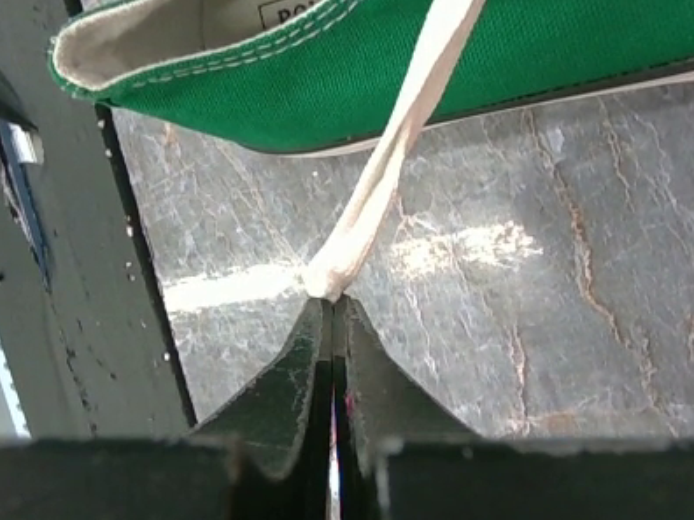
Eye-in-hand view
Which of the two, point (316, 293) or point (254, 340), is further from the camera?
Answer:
Point (254, 340)
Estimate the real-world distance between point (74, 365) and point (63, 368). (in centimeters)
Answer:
0.9 cm
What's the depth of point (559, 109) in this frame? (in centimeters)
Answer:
17.8 cm
